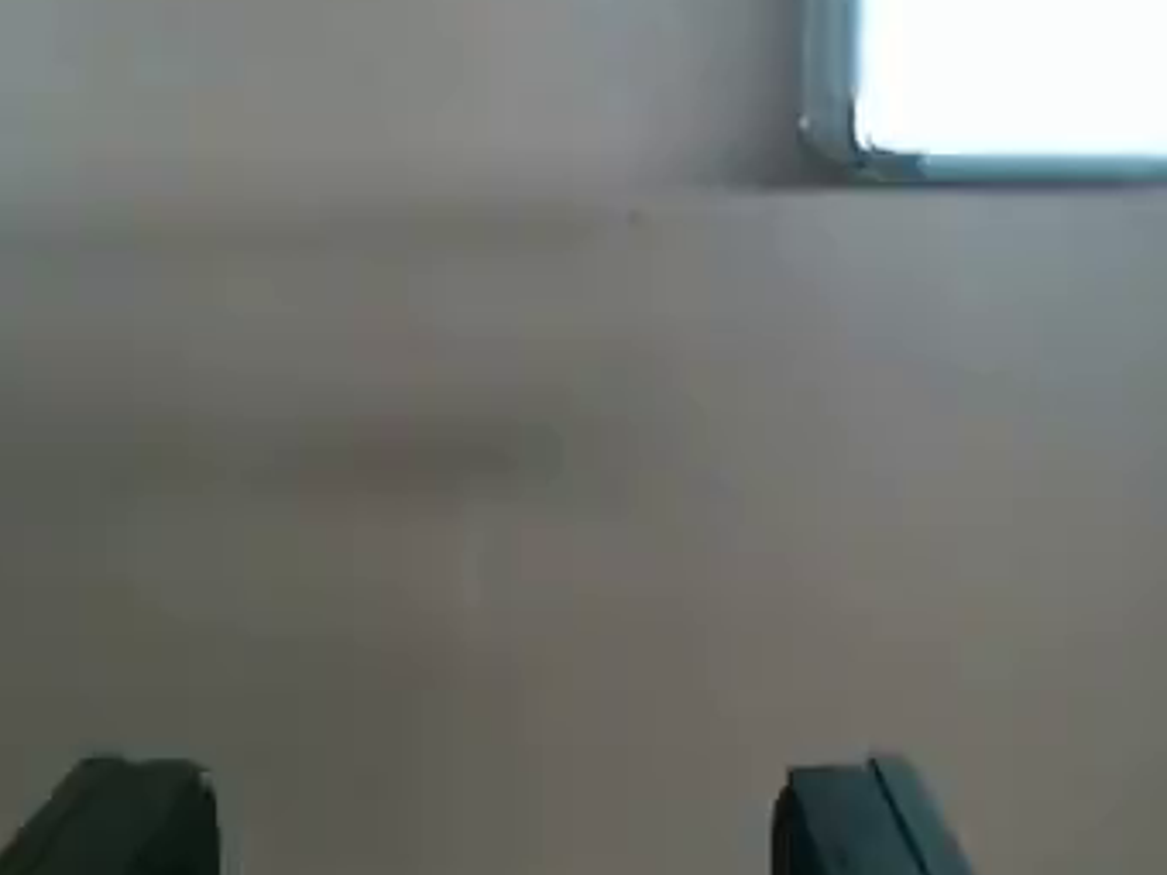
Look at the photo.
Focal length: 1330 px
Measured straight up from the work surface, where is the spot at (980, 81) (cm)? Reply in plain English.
Its height is 8.8 cm.
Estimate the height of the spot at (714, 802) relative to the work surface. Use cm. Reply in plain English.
Its height is 0.0 cm.
